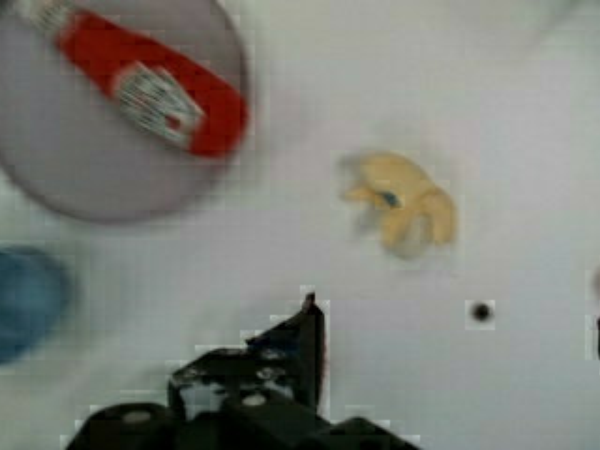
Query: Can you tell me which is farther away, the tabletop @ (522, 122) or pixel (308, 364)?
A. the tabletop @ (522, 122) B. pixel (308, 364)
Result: A
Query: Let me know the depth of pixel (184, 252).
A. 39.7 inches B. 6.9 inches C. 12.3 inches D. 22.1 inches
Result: D
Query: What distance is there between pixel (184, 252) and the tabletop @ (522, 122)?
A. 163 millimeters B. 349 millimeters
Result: B
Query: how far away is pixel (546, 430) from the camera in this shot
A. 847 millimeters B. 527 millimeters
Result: B
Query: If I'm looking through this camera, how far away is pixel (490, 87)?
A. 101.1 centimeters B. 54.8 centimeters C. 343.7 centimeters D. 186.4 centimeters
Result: B
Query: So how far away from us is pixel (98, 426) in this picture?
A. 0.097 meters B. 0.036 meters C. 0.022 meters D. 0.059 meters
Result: A
